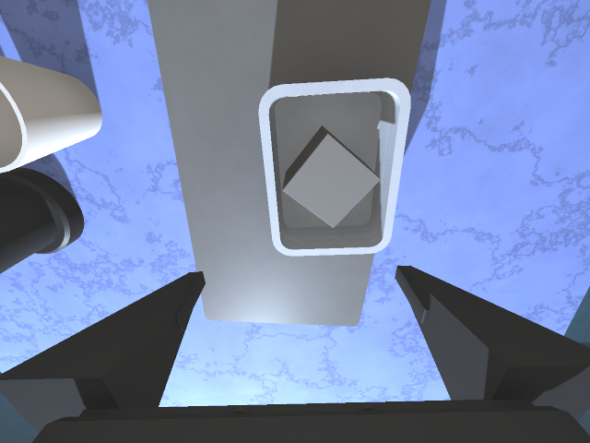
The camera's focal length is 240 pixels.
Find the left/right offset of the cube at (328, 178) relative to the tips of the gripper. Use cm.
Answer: From here, 2.2 cm right.
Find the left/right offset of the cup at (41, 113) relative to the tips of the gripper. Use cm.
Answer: From here, 16.5 cm left.
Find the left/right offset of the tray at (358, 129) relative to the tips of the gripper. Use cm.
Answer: From here, 5.3 cm right.
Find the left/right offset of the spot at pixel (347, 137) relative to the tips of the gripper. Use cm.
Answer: From here, 4.4 cm right.
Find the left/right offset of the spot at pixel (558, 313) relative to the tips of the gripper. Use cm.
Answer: From here, 33.5 cm right.
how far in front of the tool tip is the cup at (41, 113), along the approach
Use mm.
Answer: 61 mm forward.
